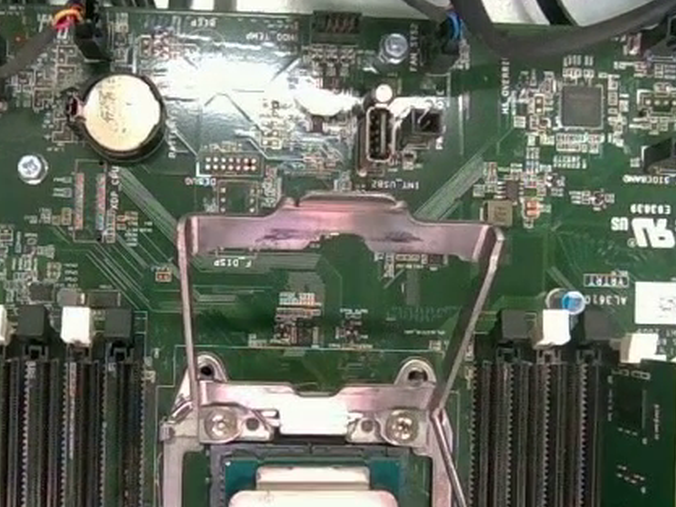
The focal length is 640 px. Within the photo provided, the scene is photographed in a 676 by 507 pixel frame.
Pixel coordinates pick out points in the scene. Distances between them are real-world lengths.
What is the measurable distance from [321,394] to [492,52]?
0.103 meters

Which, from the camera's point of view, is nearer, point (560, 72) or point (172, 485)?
point (172, 485)

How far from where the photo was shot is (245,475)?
158 millimetres

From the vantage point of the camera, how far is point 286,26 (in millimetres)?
176

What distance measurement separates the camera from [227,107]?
172 mm

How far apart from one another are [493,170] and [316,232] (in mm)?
51

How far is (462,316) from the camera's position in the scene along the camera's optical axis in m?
0.174

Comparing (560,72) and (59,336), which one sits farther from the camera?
(560,72)

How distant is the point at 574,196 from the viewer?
182mm

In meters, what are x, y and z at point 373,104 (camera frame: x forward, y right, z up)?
(0.168, 0.009, 0.038)

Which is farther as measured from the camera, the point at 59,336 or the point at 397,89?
the point at 397,89

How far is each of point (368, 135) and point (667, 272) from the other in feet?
0.300

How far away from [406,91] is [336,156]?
0.026 m

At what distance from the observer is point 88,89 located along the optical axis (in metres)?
0.162

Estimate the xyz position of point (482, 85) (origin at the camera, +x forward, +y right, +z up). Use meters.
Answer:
(0.181, 0.039, 0.045)

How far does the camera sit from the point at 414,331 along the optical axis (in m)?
0.173

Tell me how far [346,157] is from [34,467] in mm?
115

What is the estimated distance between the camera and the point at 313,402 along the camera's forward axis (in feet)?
0.535

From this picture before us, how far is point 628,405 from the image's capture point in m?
0.162

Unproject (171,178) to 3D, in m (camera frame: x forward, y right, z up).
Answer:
(0.168, -0.044, 0.020)

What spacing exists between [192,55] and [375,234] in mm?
68
